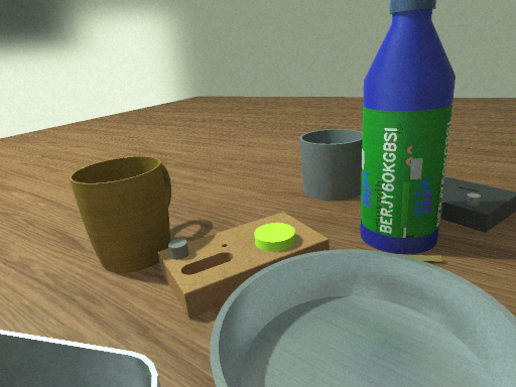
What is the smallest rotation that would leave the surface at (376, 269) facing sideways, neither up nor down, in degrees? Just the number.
11

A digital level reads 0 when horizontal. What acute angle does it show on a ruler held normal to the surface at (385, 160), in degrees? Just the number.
0

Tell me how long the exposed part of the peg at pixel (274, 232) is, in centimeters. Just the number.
0.8

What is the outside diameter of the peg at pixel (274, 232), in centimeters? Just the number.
3.2

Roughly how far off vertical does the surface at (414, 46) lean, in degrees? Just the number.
26

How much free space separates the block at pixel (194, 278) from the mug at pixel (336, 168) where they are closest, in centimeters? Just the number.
7.9

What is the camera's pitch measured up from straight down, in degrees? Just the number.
68

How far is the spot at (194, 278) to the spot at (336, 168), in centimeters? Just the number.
20.3

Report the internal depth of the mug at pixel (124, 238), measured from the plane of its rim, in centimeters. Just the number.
7.7

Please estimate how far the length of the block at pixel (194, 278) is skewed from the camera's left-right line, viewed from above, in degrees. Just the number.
29

